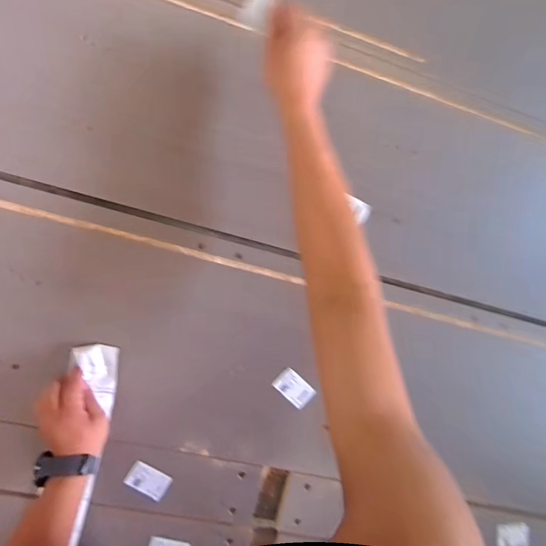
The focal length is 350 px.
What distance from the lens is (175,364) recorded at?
63.7cm

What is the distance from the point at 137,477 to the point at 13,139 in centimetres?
53.8

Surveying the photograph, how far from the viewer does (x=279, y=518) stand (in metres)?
0.583

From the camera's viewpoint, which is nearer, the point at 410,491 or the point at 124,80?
the point at 410,491

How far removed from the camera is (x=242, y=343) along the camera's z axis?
0.664 meters

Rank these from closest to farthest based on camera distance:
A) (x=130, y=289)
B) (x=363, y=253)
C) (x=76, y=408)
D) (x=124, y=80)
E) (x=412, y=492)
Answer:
(x=412, y=492)
(x=363, y=253)
(x=76, y=408)
(x=124, y=80)
(x=130, y=289)

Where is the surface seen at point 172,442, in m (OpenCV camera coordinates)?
(-0.171, 0.290, 0.600)

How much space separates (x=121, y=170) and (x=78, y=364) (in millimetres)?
308

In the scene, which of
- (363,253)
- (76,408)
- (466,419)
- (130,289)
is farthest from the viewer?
(466,419)

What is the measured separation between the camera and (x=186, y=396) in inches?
24.90

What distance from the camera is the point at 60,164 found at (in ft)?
1.762

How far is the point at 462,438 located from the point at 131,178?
3.944 ft

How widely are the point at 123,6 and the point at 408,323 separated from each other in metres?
1.133

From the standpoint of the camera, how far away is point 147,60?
1.775 feet

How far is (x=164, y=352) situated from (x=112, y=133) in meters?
0.373

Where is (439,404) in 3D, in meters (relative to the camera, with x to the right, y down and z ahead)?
(0.555, 0.439, 1.153)

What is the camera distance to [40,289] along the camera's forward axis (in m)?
0.527

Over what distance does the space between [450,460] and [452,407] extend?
7.67 inches

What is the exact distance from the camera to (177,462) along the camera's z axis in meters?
0.594

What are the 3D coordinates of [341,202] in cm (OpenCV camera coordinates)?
(7.7, -7.8, 39.0)

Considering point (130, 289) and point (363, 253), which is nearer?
point (363, 253)

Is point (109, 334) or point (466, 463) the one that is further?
point (466, 463)

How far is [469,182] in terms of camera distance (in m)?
1.199
